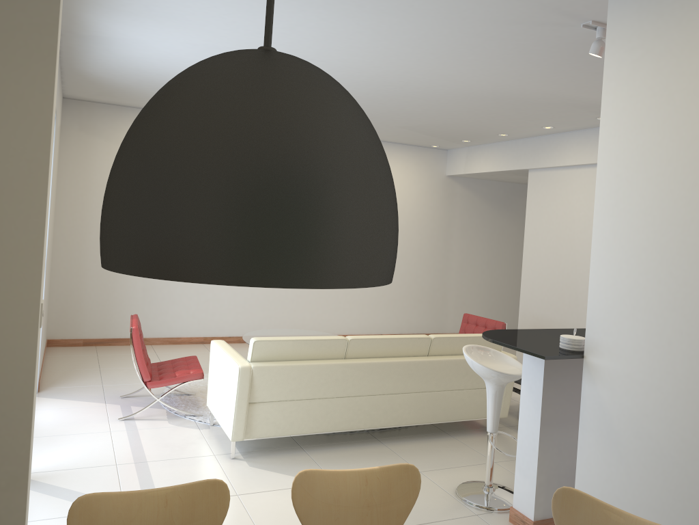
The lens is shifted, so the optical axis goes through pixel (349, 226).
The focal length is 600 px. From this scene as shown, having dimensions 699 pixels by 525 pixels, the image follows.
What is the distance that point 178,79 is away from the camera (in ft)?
3.63

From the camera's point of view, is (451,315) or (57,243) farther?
(451,315)

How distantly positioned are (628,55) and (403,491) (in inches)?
92.9

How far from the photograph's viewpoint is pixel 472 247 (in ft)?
34.3

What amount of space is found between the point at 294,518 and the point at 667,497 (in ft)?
6.89

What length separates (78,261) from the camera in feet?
25.8

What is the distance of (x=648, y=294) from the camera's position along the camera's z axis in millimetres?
2877

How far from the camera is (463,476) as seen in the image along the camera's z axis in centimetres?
451

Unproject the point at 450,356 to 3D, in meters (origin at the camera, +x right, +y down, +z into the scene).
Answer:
(0.88, 1.12, 5.23)

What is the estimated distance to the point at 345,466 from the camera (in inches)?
179

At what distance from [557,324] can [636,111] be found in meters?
5.29

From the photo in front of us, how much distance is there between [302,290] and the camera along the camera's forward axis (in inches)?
360

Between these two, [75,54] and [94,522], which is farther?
[75,54]

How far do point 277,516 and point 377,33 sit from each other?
129 inches

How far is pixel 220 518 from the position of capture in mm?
2083

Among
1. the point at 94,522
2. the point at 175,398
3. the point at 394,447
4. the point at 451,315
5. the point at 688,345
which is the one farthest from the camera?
the point at 451,315

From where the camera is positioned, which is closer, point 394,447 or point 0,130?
point 0,130

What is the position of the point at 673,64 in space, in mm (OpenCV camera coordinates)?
(1518, -759, 2832)

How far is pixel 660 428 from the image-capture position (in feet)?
9.11

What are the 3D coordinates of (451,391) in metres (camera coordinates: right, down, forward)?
(0.89, 1.43, 5.25)

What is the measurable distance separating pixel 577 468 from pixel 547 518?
728mm

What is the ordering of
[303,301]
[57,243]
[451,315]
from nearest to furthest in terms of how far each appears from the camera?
[57,243], [303,301], [451,315]

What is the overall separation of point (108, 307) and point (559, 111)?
612cm
